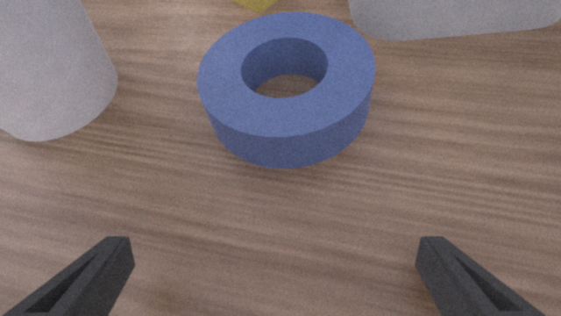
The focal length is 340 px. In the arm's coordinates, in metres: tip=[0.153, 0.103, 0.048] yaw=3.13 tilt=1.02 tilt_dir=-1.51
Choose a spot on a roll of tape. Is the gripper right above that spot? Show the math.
Roll of tape: pixel (296, 118)
Going straight down, the gripper lands at: (280, 262)
Error right in the image ≈ 0.008 m
Error up in the image ≈ 0.040 m
Image right, in the arm's axes = (cos(yaw), sin(yaw)) = (cos(3.13), sin(3.13)) = (-1.000, 0.012)
Image up, in the arm's axes = (-sin(yaw), cos(yaw)) = (-0.012, -1.000)
Move = error right · image right + error up · image up = 0.008 · (-1.000, 0.012) + 0.040 · (-0.012, -1.000) = (-0.008, -0.040) m
Goal = tip + move = (0.153, 0.103) + (-0.008, -0.040) = (0.145, 0.063) m
Distance to move = √((-0.008)² + (-0.040)²) = 0.041 m
Lined up (within 0.02 m)? 0.041 ≥ 0.02, so no
